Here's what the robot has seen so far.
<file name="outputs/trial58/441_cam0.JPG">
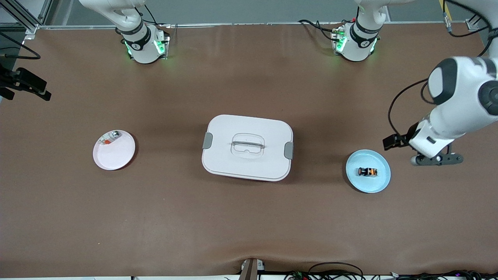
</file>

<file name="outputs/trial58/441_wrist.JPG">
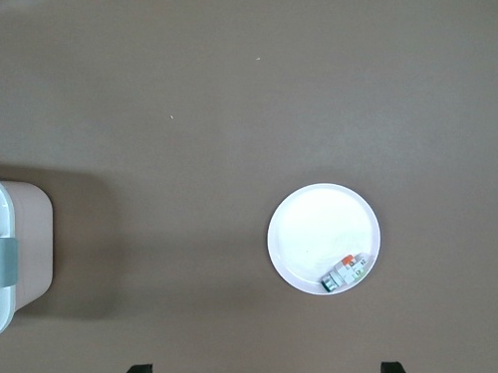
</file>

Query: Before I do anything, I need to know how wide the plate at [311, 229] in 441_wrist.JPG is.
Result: About 7.3 inches across.
